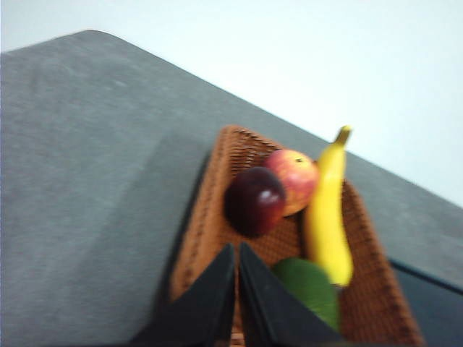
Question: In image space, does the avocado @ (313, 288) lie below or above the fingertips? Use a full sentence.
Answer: The avocado @ (313, 288) appears below the fingertips in the 2D image.

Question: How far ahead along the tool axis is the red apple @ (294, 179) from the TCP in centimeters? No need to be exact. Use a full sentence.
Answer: The along-axis distance from the fingertips to the red apple @ (294, 179) works out to 22 centimetres.

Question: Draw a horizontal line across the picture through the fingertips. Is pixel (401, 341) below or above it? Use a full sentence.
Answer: In the picture, pixel (401, 341) is below the fingertips.

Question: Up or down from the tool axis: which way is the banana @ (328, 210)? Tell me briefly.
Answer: The gripper should go down.

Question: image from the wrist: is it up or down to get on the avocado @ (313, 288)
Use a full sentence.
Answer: In the wrist camera frame, the gripper points at the avocado @ (313, 288) by going down.

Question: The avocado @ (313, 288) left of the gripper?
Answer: No

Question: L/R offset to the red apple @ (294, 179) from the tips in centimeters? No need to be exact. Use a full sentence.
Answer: To line the gripper up with the red apple @ (294, 179), it needs to move 6 centimetres to the right.

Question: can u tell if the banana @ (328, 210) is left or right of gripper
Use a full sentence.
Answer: With the gripper as reference, the banana @ (328, 210) sits to the right.

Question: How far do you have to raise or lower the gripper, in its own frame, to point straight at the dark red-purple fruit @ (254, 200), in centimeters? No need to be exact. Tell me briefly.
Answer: It's 6 centimetres down in the gripper's frame.

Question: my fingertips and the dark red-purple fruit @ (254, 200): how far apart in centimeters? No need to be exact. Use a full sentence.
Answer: The distance from the fingertips to the dark red-purple fruit @ (254, 200) is 19 centimetres.

